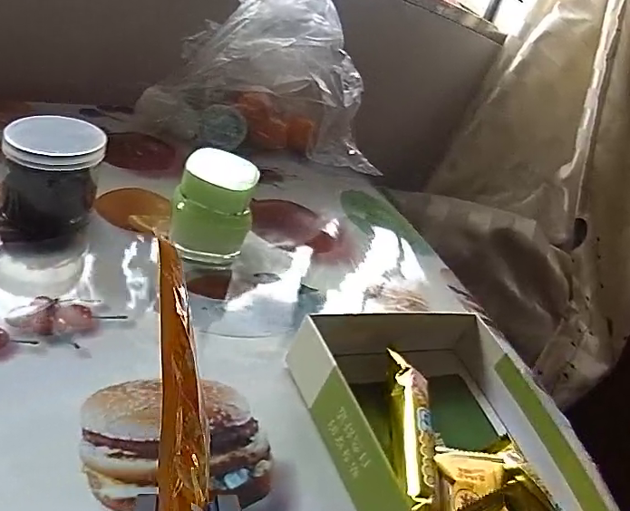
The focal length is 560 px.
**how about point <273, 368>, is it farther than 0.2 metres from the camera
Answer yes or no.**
yes

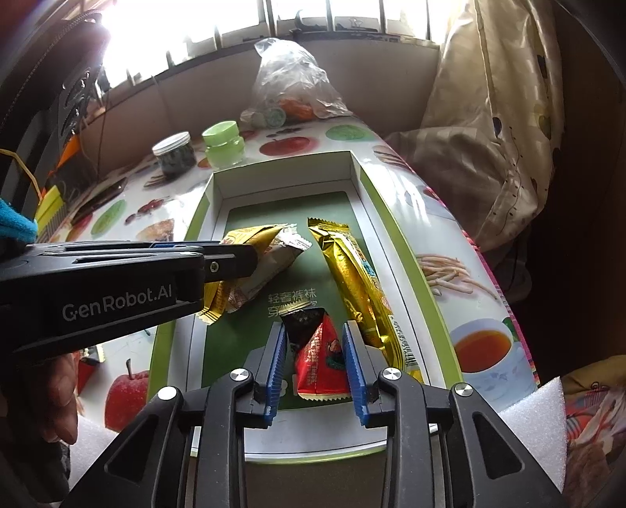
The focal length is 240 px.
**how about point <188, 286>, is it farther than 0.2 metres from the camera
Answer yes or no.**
no

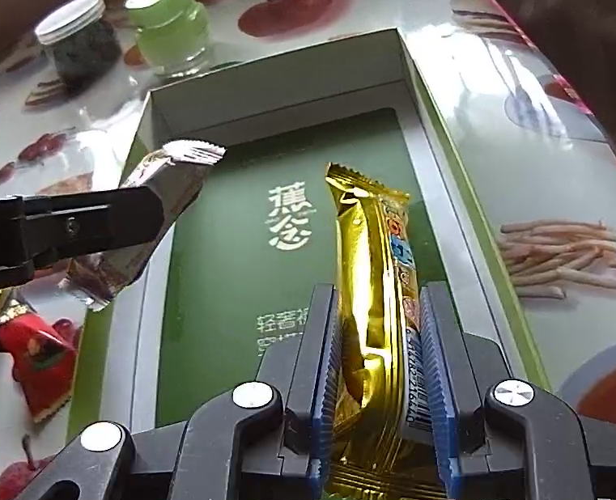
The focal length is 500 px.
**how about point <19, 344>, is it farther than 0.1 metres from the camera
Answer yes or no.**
yes

